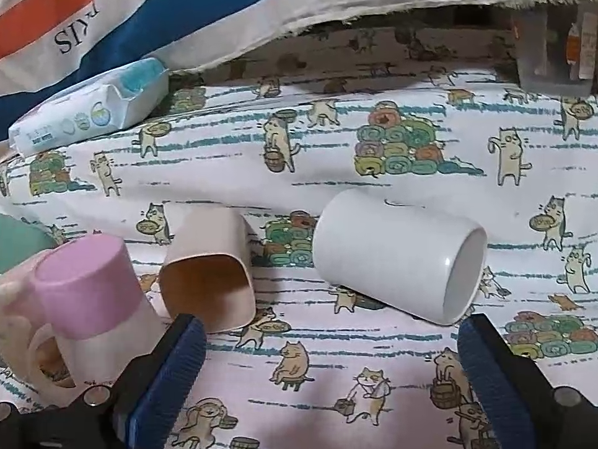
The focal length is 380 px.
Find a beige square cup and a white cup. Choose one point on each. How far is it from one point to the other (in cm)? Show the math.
Beige square cup: pixel (203, 282), depth ≈ 31.8 cm
White cup: pixel (417, 260), depth ≈ 24.2 cm
Offset in the image plane ≈ 17.1 cm
Depth offset = 31.8 − 24.2 = 7.6 cm
Straight-line distance = √(offset in the image plane² + depth offset²) = √(17.1² + 7.6²) = 18.7 cm
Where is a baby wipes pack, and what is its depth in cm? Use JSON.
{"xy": [121, 97], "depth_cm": 32.5}
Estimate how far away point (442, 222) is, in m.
0.248
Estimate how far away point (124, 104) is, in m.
0.329
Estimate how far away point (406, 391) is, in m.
0.207
